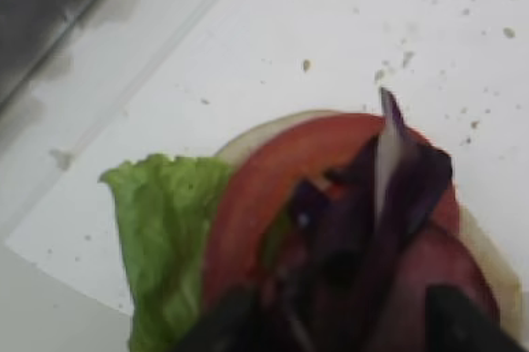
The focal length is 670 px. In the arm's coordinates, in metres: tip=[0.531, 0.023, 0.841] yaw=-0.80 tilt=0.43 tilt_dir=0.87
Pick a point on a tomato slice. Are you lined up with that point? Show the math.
Tomato slice: at (315, 146)
Going straight down, the gripper lands at: (345, 334)
Gap right in the picture: about -0.008 m
Gap up in the picture: about 0.037 m
Picture right, in the arm's axes = (cos(yaw), sin(yaw)) = (cos(-0.80), sin(-0.80)) = (0.697, -0.717)
Picture up, in the arm's axes = (-sin(yaw), cos(yaw)) = (0.717, 0.697)
Move = gap right * picture right + gap up * picture up = -0.008 * (0.697, -0.717) + 0.037 * (0.717, 0.697) = (0.021, 0.032) m
Goal = tip + move = (0.531, 0.023) + (0.021, 0.032) = (0.552, 0.055) m
Length of the move = sqrt(0.021^2 + 0.032^2) = 0.038 m
Lined up (within 0.02 m)? 0.038 >= 0.02, so no
